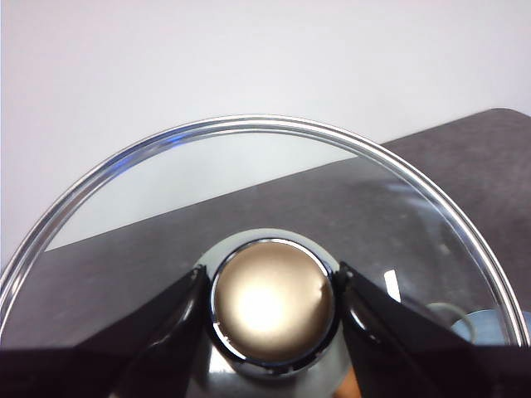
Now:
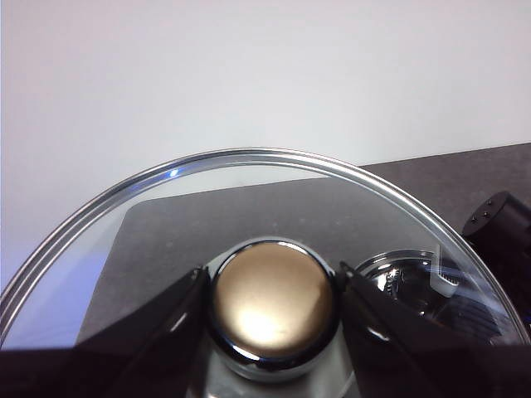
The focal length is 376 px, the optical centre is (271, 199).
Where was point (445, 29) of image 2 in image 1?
[328, 38]
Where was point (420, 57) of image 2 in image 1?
[307, 69]
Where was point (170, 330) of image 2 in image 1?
on the gripper
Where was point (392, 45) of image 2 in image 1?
[278, 59]
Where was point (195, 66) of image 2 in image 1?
[56, 106]
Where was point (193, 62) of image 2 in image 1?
[53, 101]
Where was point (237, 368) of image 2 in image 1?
moved
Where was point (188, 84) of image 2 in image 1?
[52, 126]
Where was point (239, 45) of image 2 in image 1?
[106, 76]
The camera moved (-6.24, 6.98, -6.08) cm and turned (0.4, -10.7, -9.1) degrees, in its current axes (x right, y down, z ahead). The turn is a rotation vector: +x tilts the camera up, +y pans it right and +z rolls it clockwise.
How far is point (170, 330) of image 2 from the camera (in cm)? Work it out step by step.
In image 1: it moves with the camera, so can't triangulate
Depth by eye: about 9.0 cm
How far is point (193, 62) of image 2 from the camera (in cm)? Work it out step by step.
In image 1: (53, 101)
Lens distortion: small
Corrected for the turn = (53, 101) rotated by (-0.4, 10.7, 9.1) degrees = (155, 86)
Disparity in x = 155 - 193 = -38 px
Pixels from centre = 155 - 271 = -116 px
Depth = (focal length * move right - pixels from centre * move ahead) / disparity = (376 * (-6.24) - (-116) * (-6.08)) / (-38) = (-2346.24 - 705.28) / (-38) = -3051.52 / (-38) = 80.3 cm
